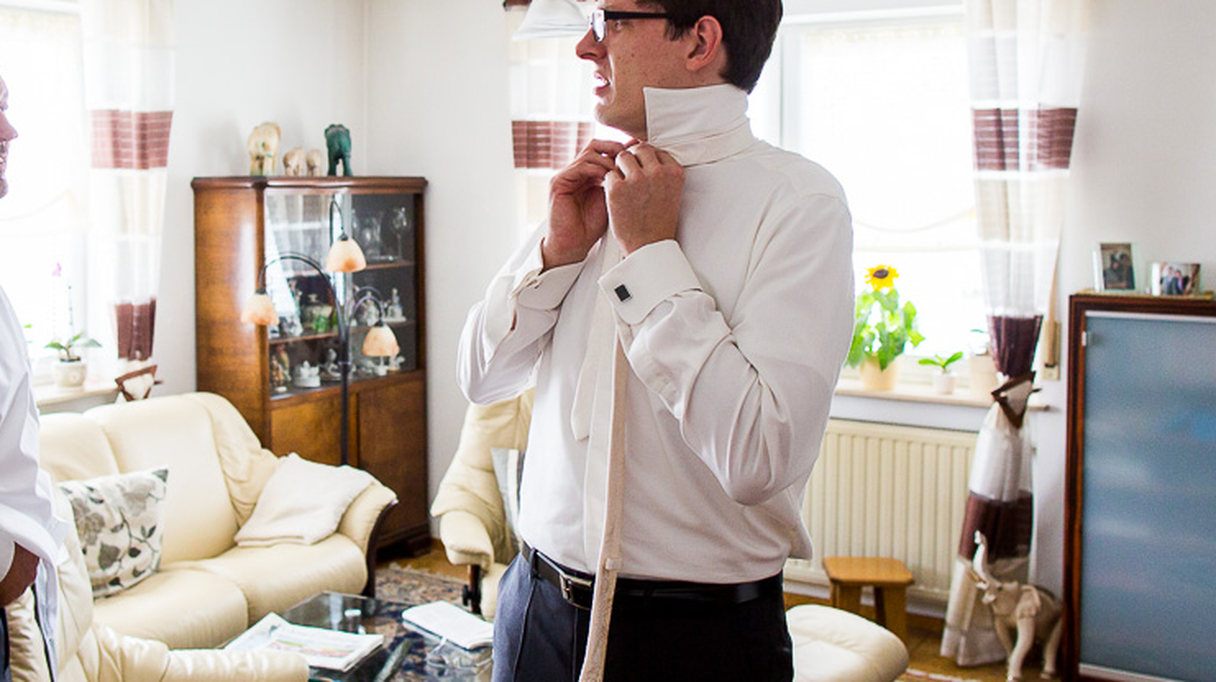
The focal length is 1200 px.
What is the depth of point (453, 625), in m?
3.223
